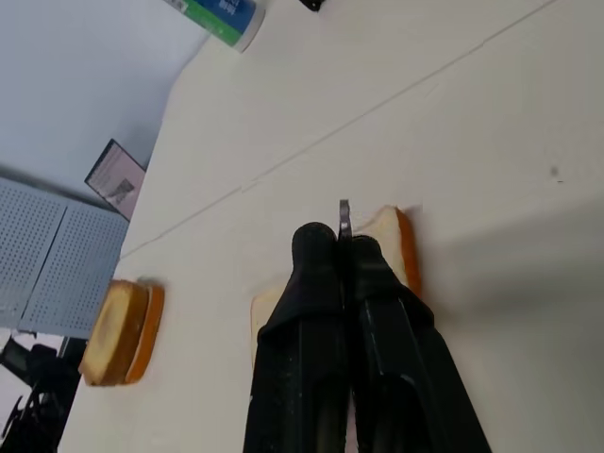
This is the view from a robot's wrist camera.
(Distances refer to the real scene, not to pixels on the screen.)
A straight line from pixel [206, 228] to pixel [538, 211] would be 0.284 m long.
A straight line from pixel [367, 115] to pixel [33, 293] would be 1.456 m long.
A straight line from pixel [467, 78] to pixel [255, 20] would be 0.350 m long.
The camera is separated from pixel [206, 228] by 0.352 m.
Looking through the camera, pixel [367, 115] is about 0.213 m away.
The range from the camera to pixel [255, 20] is 0.436 m.
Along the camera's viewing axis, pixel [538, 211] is 0.121 m out.
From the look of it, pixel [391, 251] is 0.146 m from the camera.
